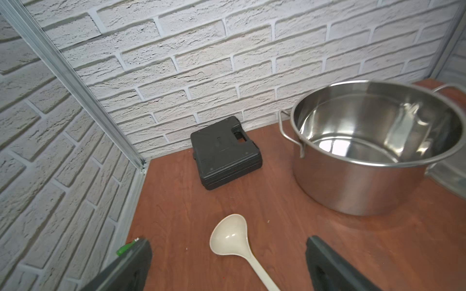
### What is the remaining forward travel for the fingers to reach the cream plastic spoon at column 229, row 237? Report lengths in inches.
7.4

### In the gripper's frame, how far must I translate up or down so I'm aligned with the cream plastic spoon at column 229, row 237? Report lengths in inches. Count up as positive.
-9.7

